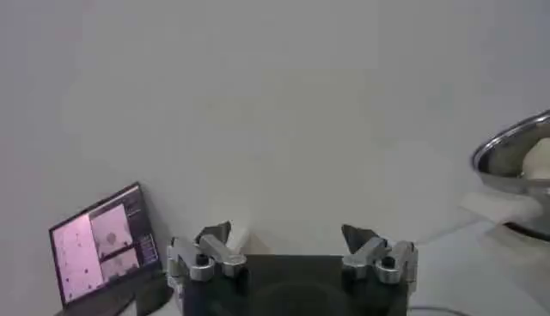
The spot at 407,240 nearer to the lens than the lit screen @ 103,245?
Yep.
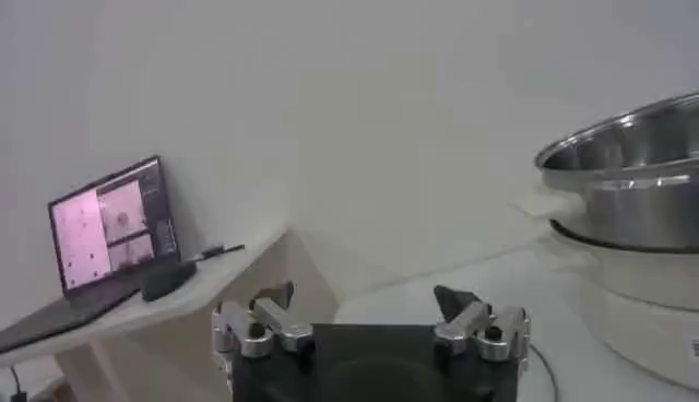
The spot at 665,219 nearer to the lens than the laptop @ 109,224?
Yep.
